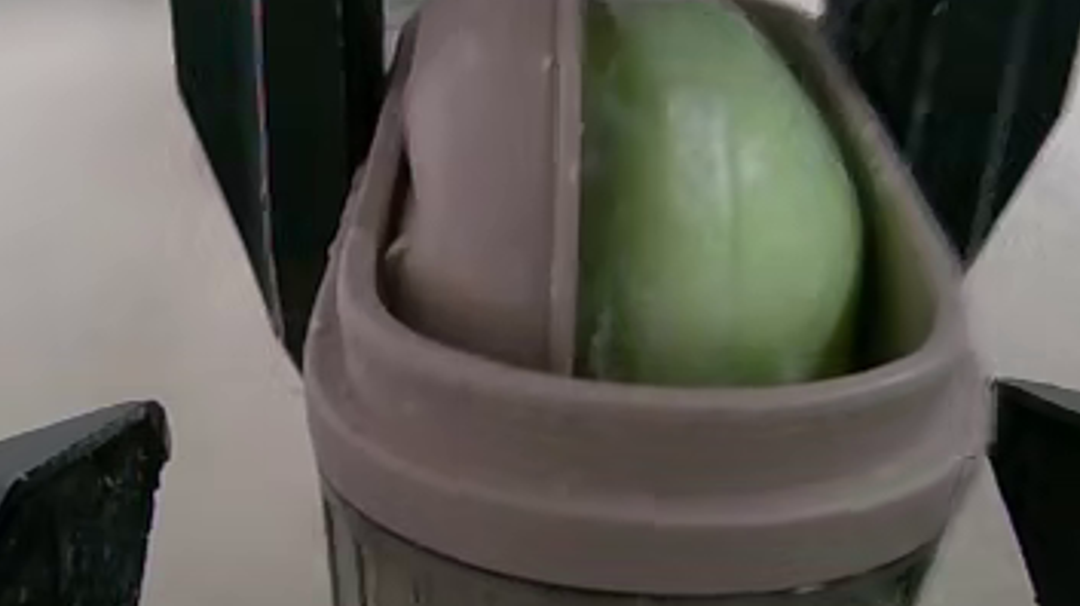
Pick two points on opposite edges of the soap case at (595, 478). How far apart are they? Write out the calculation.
Actual size ≈ 4.2 cm
Edges: (307, 367), (914, 602)
Size in pixels = √((914 - 307)² + (602 - 367)²) = 651 px
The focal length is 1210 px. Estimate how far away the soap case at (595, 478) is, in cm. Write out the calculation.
Depth = focal length × actual size / size in pixels = 1210 × 4.2 / 651 = 7.8 cm
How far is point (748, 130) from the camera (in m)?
0.073
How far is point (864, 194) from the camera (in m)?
0.080
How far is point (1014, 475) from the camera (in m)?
0.092
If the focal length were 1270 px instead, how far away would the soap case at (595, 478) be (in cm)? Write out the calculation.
Depth = focal length × actual size / size in pixels = 1270 × 4.2 / 651 = 8.2 cm
